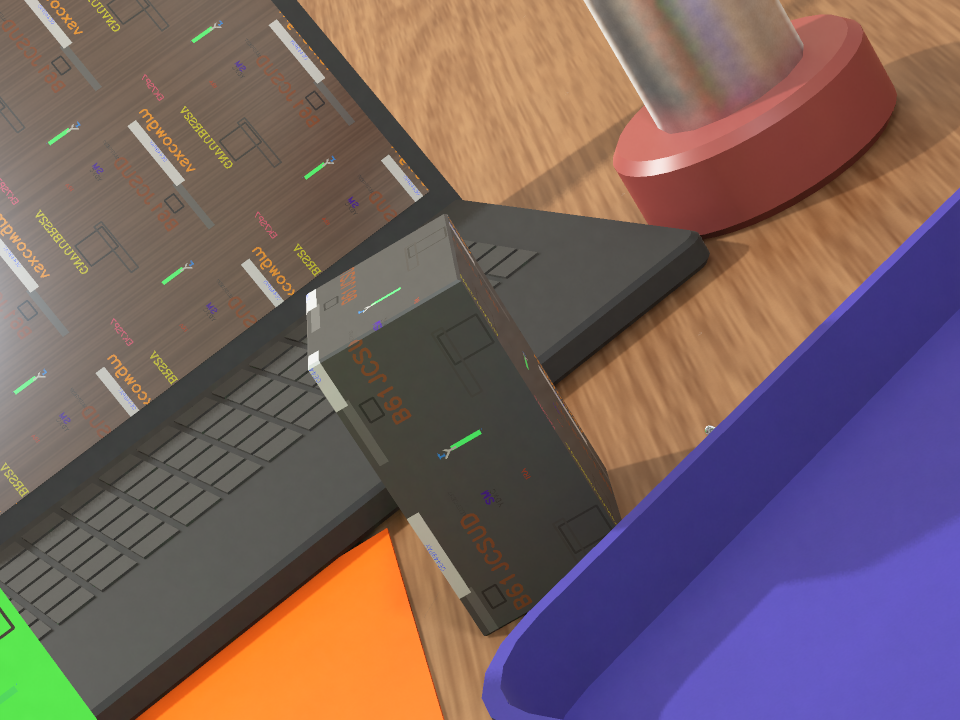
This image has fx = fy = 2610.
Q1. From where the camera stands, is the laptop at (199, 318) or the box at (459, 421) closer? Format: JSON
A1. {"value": "box"}

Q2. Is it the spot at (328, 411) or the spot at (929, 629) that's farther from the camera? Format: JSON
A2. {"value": "spot at (328, 411)"}

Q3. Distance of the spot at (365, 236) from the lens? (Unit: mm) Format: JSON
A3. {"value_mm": 1087}

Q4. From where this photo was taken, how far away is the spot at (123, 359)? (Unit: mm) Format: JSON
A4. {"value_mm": 1058}

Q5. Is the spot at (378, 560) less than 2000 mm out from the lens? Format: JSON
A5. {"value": true}

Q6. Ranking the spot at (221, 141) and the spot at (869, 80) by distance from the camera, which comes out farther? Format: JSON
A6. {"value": "spot at (221, 141)"}

